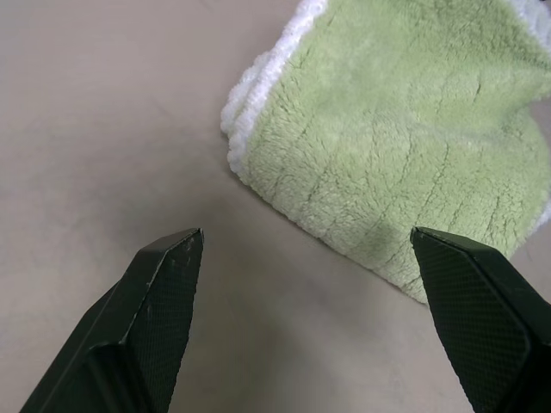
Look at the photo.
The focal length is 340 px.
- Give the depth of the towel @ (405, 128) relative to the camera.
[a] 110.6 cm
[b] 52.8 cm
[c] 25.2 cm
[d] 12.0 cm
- [d] 12.0 cm
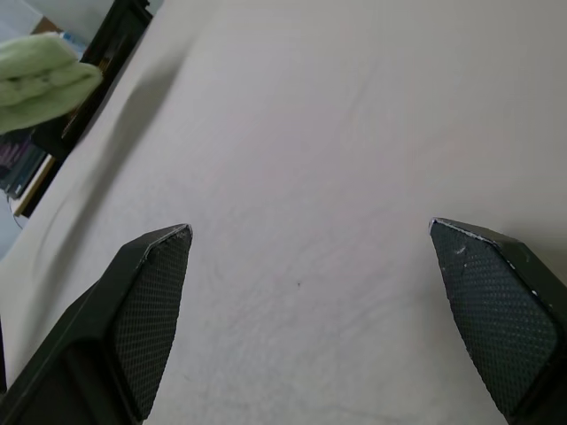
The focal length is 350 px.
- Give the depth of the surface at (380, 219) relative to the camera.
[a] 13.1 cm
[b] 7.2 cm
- [a] 13.1 cm
